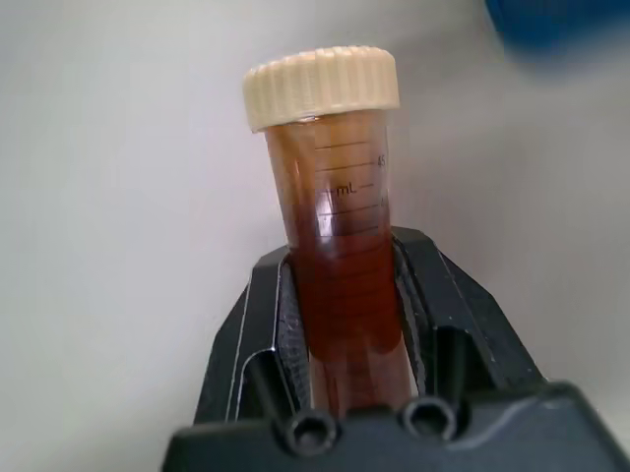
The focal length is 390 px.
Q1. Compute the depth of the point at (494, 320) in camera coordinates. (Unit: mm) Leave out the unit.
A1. 62

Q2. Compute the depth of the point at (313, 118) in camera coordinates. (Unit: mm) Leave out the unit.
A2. 71

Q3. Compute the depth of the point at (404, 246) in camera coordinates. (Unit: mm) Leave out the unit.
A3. 79

